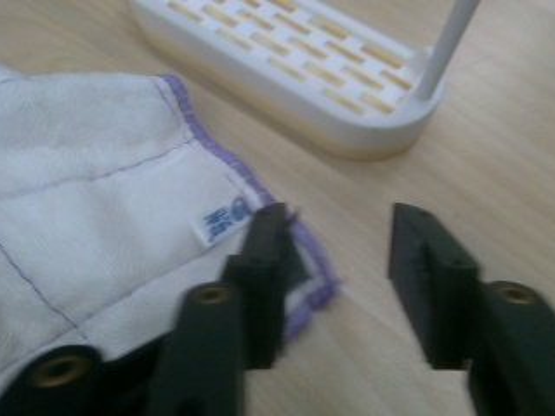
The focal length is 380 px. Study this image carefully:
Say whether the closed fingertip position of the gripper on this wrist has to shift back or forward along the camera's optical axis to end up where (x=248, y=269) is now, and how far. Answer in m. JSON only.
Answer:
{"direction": "back", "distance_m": 0.038}

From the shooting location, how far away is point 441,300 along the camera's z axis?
0.237 feet

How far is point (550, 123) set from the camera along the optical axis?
18.1 cm

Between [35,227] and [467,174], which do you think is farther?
[467,174]

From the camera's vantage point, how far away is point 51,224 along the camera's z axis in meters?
0.15

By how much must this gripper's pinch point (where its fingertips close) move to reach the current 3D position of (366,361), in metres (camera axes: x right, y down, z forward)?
(0.016, 0.050, 0.025)

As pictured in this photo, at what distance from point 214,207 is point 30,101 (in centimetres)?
8.5

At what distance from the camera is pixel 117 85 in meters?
0.17

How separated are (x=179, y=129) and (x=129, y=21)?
82mm

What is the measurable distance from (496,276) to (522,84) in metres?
0.11

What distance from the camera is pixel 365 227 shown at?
15.8 cm

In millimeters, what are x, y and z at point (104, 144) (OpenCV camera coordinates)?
(-73, -27, 165)

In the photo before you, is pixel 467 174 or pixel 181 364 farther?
pixel 467 174

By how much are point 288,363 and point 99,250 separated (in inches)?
3.22

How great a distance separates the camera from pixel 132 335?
0.12 meters

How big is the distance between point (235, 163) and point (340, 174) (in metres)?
0.05

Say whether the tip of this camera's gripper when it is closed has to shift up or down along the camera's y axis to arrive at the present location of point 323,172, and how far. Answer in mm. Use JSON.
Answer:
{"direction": "up", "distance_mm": 23}

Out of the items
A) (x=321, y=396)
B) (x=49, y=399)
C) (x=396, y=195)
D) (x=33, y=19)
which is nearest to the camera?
(x=49, y=399)

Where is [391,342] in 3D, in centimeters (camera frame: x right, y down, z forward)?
(4.3, 5.1, 13.9)

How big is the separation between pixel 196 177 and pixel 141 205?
0.03 m

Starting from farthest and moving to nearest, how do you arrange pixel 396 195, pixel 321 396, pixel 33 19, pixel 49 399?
pixel 33 19 > pixel 396 195 > pixel 321 396 > pixel 49 399

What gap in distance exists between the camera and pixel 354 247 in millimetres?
155

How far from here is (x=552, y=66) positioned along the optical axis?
0.647ft

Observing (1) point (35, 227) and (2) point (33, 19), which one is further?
(2) point (33, 19)

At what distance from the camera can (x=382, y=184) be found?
0.546 feet

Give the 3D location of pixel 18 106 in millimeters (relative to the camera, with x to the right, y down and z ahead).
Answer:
(-104, -41, 158)

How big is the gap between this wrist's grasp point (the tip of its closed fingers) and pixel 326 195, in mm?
55
